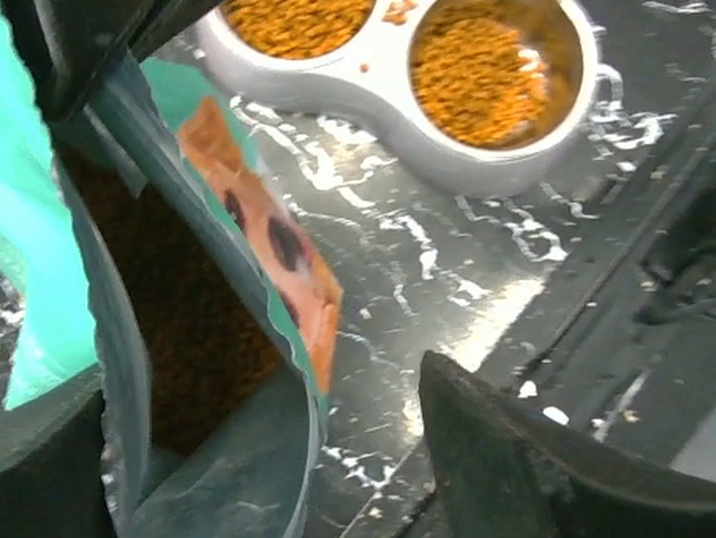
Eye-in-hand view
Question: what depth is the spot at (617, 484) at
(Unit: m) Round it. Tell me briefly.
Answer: The depth is 0.07 m.

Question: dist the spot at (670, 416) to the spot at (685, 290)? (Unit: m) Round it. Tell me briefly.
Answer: About 0.09 m apart.

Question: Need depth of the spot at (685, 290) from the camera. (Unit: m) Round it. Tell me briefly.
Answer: The camera is 0.48 m from the spot at (685, 290).

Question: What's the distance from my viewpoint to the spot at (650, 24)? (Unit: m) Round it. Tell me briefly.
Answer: Somewhere near 0.50 m.

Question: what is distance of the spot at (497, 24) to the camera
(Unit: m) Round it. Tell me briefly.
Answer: About 0.47 m.

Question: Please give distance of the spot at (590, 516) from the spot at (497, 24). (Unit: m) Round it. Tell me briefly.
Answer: It's about 0.46 m.

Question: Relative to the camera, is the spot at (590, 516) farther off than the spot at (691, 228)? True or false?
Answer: false

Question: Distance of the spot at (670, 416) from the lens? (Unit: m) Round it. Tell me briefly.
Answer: 0.48 m from the camera.

